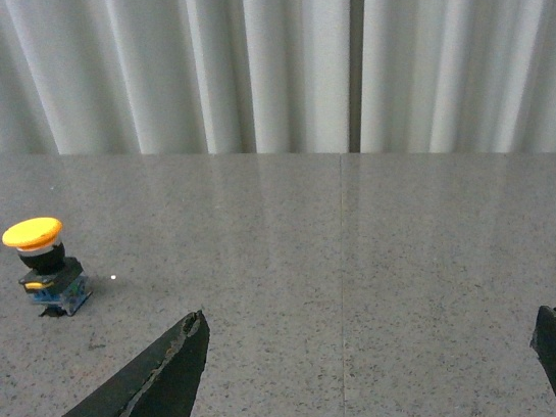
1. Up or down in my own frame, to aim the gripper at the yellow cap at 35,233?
Go down.
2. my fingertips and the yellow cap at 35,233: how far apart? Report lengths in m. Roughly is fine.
0.32 metres, roughly.
